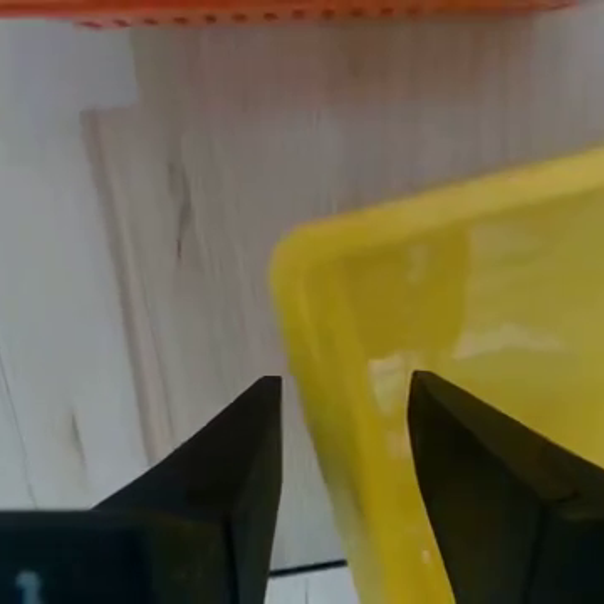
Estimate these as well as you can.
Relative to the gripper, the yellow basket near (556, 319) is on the right.
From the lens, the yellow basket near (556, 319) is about 16.9 cm away.
